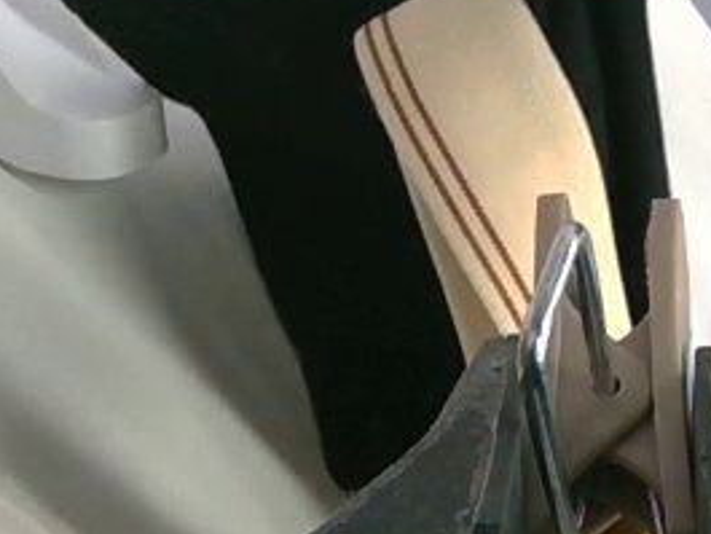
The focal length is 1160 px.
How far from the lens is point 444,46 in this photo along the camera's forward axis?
19.7cm

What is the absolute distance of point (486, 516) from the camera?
9.3 cm

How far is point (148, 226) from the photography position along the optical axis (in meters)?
0.313

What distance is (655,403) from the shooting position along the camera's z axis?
0.129m

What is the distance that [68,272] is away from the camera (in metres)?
0.290

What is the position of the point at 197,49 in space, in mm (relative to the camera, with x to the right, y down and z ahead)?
(-33, -48, 267)

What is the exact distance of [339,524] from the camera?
92mm

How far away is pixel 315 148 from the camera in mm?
270

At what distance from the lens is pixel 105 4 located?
271mm

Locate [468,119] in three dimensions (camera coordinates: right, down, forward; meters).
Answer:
(0.019, -0.025, 0.194)

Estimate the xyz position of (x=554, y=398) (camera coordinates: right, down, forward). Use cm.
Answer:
(2.3, 1.5, 13.5)

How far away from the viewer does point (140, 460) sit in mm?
281

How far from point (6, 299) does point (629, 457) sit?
0.592 ft

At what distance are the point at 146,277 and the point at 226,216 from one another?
0.036 m
